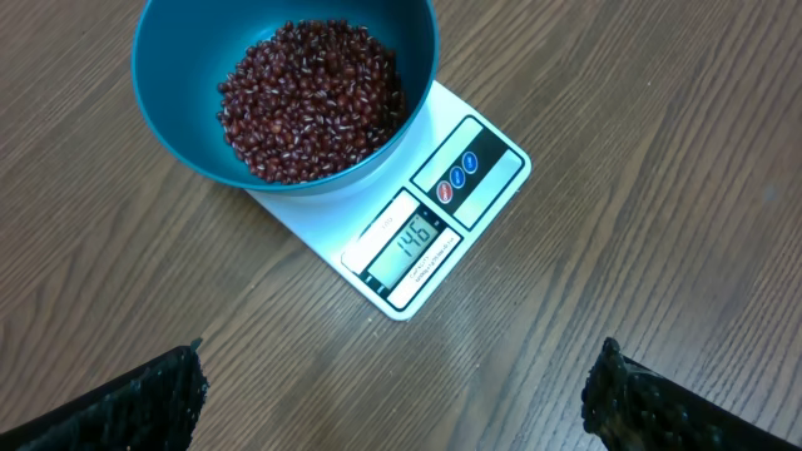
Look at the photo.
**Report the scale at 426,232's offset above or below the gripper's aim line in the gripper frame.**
Down: 5.6cm

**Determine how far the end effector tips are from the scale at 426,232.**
roughly 19.1cm

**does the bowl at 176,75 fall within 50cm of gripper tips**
Yes

